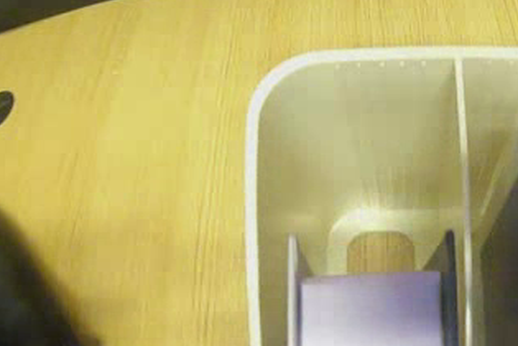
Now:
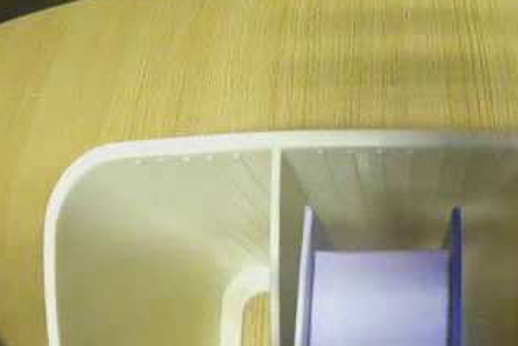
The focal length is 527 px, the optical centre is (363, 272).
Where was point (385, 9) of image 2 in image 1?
[444, 1]
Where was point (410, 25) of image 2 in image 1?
[467, 14]
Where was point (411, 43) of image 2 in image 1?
[470, 27]
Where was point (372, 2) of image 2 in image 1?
out of view
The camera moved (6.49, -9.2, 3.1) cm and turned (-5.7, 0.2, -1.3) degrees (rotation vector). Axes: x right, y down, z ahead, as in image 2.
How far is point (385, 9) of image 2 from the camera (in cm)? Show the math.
In image 1: (444, 1)
Lens distortion: too large to triangulate
Estimated depth ≈ 37.5 cm
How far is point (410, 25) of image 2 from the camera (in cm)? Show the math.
In image 1: (467, 14)
Lens distortion: too large to triangulate
Estimated depth ≈ 37.0 cm
